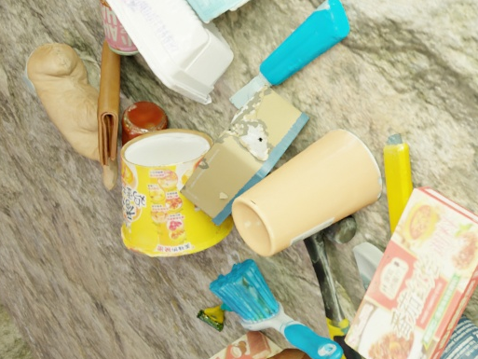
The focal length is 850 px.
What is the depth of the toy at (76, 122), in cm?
122.3
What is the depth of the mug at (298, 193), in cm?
76.7
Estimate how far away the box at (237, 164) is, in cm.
86.5
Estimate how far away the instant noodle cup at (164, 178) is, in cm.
100.6
